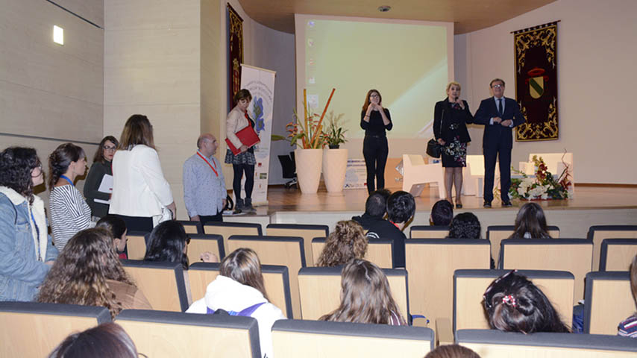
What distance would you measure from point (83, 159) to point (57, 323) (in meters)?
1.74

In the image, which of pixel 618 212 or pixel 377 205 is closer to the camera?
pixel 377 205

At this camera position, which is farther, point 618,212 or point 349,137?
point 349,137

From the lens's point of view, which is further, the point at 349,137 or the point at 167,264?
the point at 349,137

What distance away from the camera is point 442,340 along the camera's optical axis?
1.58 meters

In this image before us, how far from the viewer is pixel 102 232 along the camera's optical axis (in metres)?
1.58

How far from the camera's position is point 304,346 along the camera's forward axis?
96 centimetres

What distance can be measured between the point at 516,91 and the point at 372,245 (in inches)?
353

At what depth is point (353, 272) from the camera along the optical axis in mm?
1295

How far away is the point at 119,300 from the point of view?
146 cm

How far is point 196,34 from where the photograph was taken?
16.2ft

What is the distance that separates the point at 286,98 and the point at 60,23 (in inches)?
279

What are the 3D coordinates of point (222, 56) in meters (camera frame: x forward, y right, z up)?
(6.55, -1.41, 1.81)

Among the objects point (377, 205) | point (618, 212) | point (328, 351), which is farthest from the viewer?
point (618, 212)

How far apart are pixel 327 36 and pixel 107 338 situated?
376 inches

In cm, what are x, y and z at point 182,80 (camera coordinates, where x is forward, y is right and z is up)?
(492, -151, 109)

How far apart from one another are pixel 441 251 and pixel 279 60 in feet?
31.1

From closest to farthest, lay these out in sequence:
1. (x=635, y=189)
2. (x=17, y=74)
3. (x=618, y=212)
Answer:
(x=17, y=74) → (x=618, y=212) → (x=635, y=189)

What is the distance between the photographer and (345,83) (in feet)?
32.6

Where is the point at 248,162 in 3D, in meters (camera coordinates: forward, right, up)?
(4.59, -0.73, 0.17)

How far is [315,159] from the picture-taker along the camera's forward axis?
22.7 ft

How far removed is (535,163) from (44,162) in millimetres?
5675

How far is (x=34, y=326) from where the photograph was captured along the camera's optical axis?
110 cm
